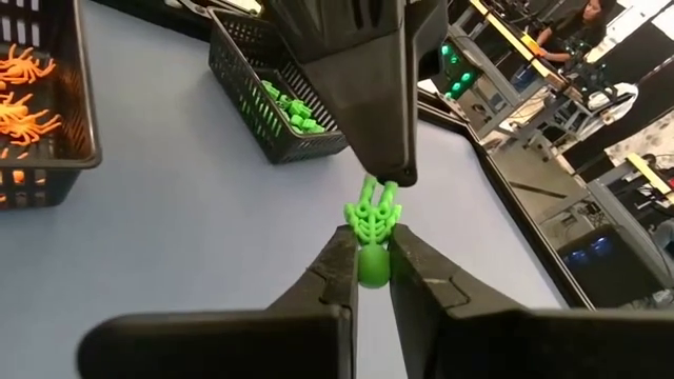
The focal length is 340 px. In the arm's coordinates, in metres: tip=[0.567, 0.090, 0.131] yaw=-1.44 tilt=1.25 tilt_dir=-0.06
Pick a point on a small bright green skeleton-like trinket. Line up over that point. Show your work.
Small bright green skeleton-like trinket: pixel (374, 215)
Where the gripper would land: (234, 374)
Error right in the image: about -0.002 m
Error up in the image: about 0.005 m
Image right, in the arm's axes = (cos(yaw), sin(yaw)) = (cos(-1.44), sin(-1.44)) = (0.130, -0.991)
Image up, in the arm's axes = (-sin(yaw), cos(yaw)) = (0.991, 0.130)
Move = error right * image right + error up * image up = -0.002 * (0.130, -0.991) + 0.005 * (0.991, 0.130) = (0.005, 0.003) m
Goal = tip + move = (0.567, 0.090) + (0.005, 0.003) = (0.572, 0.093) m
Length of the move = sqrt(0.005^2 + 0.003^2) = 0.006 m
Lined up before moving (within 0.02 m)? 0.006 < 0.02, so yes
